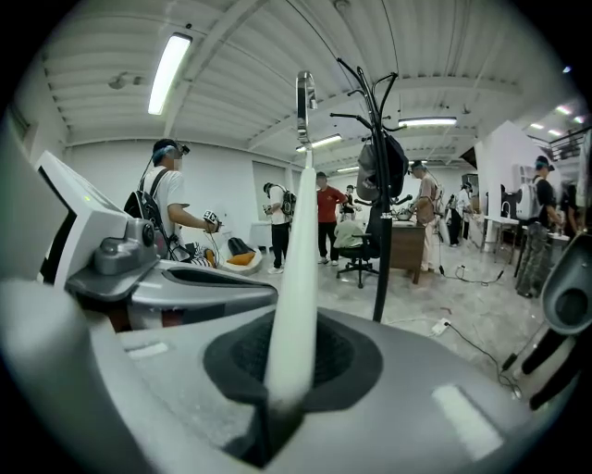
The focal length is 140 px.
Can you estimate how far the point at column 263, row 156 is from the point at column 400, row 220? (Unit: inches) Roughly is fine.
Looks like 152 inches.
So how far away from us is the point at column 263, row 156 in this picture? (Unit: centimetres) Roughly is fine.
That's 379 centimetres.
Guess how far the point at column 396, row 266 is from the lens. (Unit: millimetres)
The point at column 396, row 266 sits about 1632 millimetres away.
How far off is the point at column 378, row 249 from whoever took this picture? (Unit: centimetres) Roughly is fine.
Close to 170 centimetres.
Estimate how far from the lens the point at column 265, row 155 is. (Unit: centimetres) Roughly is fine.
The point at column 265, row 155 sits about 363 centimetres away.
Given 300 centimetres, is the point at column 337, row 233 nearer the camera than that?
Yep.
